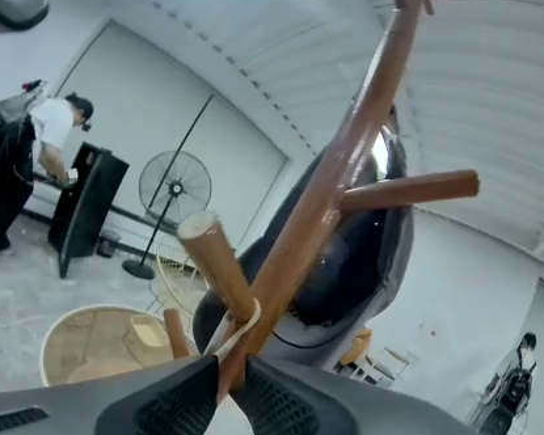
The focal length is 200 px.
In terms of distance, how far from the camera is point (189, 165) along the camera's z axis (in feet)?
7.91

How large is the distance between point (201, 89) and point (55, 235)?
3244mm

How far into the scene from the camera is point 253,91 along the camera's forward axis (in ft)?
11.67

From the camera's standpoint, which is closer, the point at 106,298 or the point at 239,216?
the point at 106,298

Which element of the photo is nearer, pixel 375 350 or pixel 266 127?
pixel 375 350

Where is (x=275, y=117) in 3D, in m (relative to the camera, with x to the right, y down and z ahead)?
(0.130, -2.066, 4.064)

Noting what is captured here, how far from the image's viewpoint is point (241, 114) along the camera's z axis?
383.8cm

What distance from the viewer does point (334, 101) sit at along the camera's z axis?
3.04 metres

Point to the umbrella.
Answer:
[348,248]

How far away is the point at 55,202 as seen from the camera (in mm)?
1950

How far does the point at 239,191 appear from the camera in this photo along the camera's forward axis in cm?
432.5

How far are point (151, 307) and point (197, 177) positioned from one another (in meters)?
1.70

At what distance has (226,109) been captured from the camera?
11.835 ft

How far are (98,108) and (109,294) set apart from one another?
110.75 inches

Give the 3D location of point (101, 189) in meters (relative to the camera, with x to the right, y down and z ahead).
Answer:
(-1.737, -0.381, 1.632)

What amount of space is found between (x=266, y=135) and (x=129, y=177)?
278.9 centimetres

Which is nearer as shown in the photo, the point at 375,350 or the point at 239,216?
the point at 375,350

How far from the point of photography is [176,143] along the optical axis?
320.1 cm
